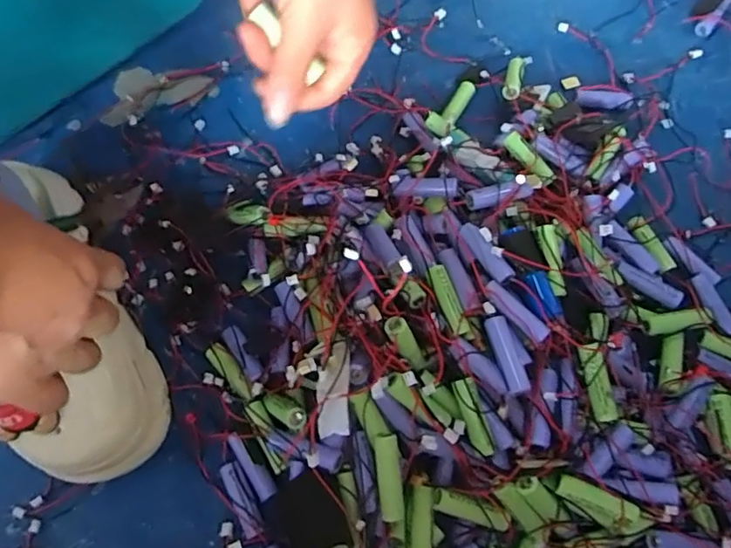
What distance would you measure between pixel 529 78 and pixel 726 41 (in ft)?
0.65

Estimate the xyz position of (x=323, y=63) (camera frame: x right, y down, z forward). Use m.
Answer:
(-0.024, -0.122, 0.334)

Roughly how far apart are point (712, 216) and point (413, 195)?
0.825 feet

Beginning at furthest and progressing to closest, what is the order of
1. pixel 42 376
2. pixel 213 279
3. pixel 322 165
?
pixel 322 165 > pixel 213 279 > pixel 42 376

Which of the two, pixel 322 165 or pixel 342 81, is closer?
pixel 342 81

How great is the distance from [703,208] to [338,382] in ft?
1.14

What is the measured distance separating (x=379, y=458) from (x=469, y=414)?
0.209ft

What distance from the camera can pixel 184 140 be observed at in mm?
497

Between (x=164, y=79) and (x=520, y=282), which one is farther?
(x=164, y=79)

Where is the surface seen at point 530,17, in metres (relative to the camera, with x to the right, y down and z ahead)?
(0.160, -0.249, 0.560)

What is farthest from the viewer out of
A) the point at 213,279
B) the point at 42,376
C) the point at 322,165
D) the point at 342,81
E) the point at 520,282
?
the point at 322,165

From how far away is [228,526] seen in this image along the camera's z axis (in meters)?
0.38

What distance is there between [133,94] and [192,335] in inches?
9.28

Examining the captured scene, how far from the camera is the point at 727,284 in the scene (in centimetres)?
45.4

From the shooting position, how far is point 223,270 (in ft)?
1.43

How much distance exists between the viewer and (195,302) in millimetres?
428

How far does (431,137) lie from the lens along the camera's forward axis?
0.48 m

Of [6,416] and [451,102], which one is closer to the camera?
[6,416]

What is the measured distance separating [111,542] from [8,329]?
0.21m

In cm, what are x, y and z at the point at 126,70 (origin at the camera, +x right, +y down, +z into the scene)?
(-21.4, -18.3, 52.0)

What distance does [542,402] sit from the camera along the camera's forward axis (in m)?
0.37

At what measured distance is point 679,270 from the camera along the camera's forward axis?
45.1cm

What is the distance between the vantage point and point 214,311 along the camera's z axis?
16.82 inches
